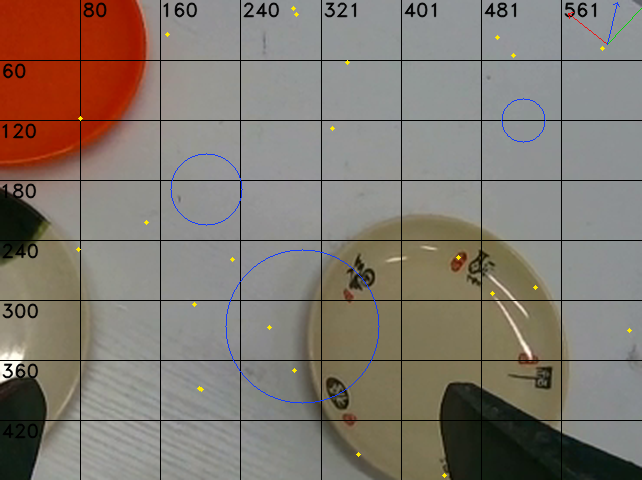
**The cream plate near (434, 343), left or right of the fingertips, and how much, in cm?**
9.7 cm to the right

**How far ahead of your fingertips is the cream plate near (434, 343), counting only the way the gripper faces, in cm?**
14.4 cm

